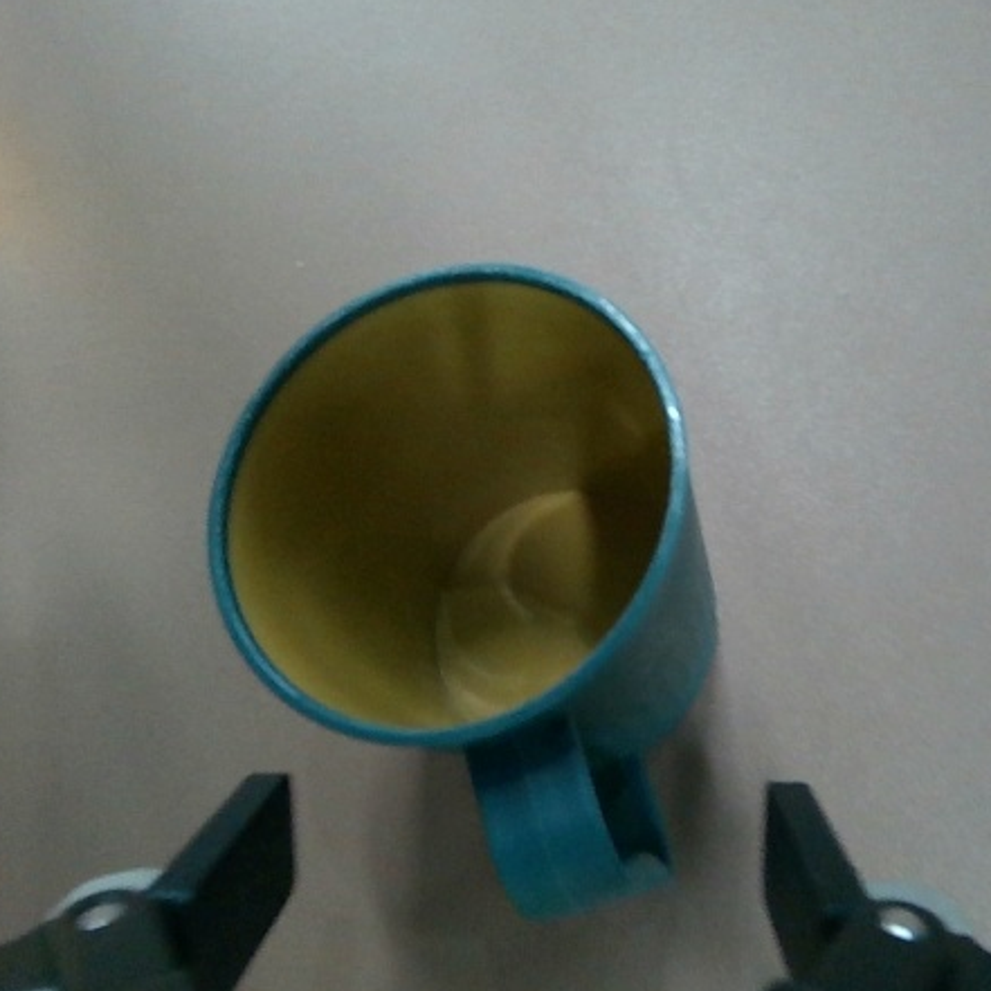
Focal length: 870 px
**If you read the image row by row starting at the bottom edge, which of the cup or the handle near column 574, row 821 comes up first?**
The handle

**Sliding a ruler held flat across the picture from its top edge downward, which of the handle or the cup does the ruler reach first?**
The cup

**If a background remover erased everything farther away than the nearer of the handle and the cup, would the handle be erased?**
No

